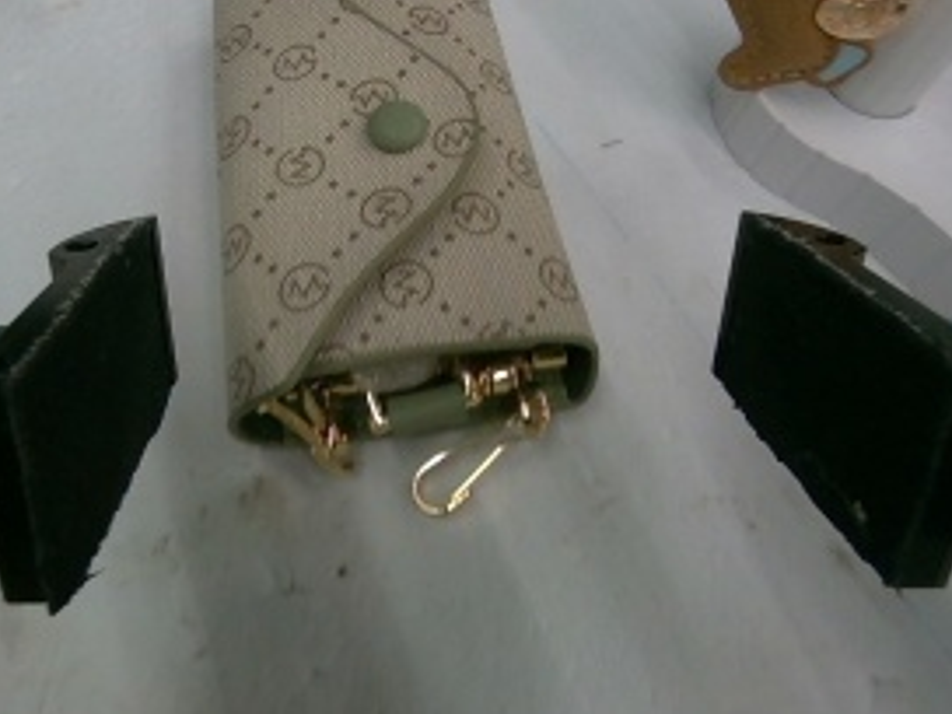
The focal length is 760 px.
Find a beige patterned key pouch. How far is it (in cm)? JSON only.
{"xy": [407, 330], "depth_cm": 11.5}
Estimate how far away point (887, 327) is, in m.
0.079
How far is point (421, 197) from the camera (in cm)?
12.2
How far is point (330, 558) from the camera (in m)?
0.125
